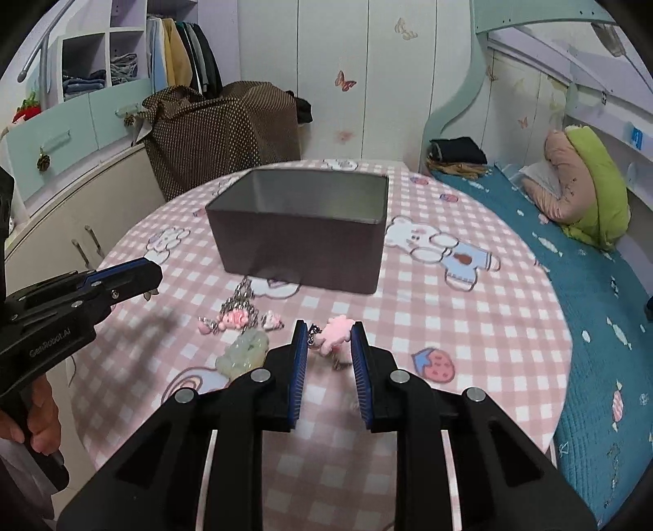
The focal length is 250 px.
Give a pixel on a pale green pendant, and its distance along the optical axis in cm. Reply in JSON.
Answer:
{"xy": [242, 353], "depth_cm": 15.9}

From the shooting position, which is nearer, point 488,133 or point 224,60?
point 224,60

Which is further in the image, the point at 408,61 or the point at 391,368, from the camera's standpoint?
the point at 408,61

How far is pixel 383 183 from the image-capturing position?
0.741ft

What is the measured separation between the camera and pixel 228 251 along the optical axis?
20.6 cm

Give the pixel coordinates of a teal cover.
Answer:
[591, 286]

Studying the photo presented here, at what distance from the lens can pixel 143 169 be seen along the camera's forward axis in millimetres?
737

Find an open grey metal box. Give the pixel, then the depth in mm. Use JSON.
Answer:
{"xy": [302, 253], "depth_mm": 188}

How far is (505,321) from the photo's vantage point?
170 mm

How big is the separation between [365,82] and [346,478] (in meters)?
1.574

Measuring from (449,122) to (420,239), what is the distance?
1417 millimetres

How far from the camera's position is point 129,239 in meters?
0.282

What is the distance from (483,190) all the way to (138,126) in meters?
1.577

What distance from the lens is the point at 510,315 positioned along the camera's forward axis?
173 millimetres

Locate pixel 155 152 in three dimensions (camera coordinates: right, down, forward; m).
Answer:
(-0.678, -0.448, 0.754)

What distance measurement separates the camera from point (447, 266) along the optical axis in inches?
8.87

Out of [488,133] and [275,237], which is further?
[488,133]

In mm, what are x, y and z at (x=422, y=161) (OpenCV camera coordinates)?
(593, -647, 1387)

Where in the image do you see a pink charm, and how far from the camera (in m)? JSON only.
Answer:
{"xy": [336, 333], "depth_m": 0.128}

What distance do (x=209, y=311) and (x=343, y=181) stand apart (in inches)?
6.78

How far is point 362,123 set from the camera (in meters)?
1.315

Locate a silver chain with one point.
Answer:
[236,319]

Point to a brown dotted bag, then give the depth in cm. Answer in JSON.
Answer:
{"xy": [220, 135], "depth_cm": 70.3}
